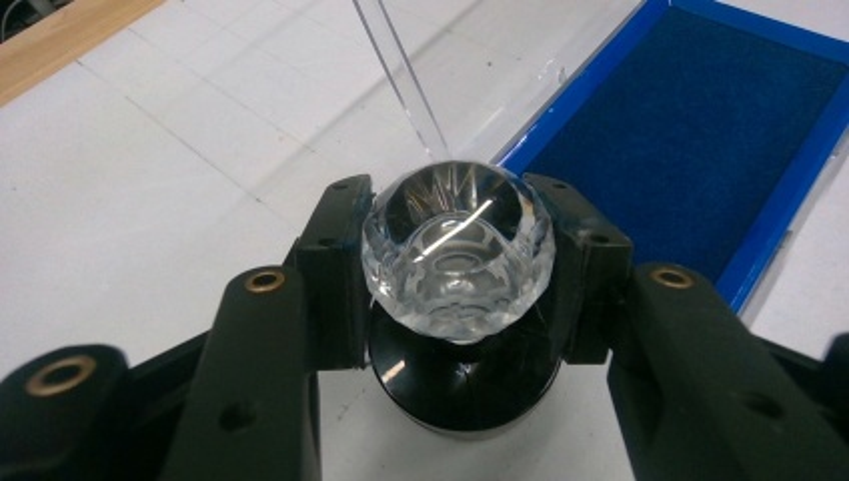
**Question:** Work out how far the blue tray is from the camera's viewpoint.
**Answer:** Roughly 148 mm

